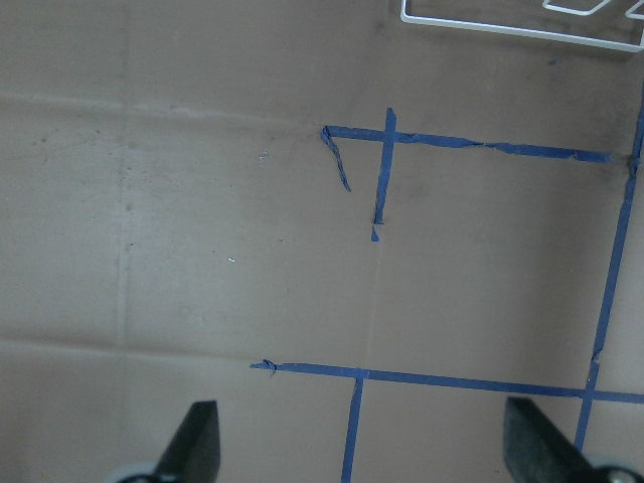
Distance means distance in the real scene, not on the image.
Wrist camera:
- How far off is point 564,406 from point 586,257?
- 16.0 centimetres.
- What is the distance between the camera and point 455,29?
- 43.3 centimetres.
- What distance is point 313,173 from the camera at?
- 45.4 centimetres.
- how far away is point 564,406 from the camera in this shot
- 49.1 centimetres.
- I need to know: is point 586,257 over 65 centimetres from the camera? Return a boolean.
- False
- How far is point 303,363 from me, looking through this camera?
- 48.4 centimetres.
- In the actual world, point 313,173 is how far from point 455,29?
- 18.7 centimetres.
- What's the 3D distance point 223,349 to point 182,102?
- 24.8 centimetres.
